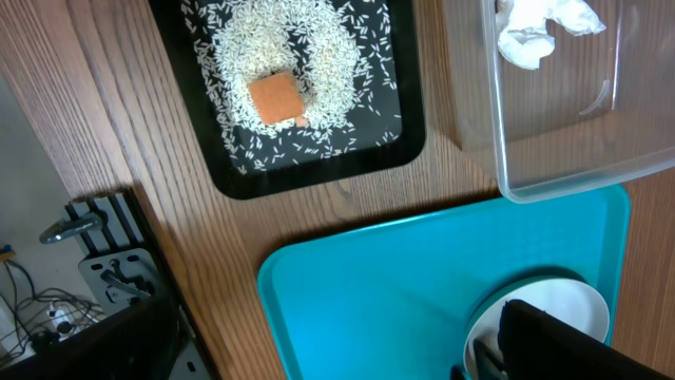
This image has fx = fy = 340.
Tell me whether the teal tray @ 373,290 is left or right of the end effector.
Right
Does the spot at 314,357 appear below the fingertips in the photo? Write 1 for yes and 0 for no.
1
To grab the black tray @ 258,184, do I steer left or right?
Left
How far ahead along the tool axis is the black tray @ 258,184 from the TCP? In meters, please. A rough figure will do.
0.22 m
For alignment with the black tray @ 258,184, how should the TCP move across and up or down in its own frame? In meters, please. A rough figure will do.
Left 0.08 m, down 0.06 m
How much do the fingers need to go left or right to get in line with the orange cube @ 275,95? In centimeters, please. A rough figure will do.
Left 5 cm
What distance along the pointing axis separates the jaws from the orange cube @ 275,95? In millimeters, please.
216 mm
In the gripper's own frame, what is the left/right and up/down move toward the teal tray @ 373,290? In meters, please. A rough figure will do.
Right 0.04 m, down 0.20 m
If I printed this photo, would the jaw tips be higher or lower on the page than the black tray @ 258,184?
Lower
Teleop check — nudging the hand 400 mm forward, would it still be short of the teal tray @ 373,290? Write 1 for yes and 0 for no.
0
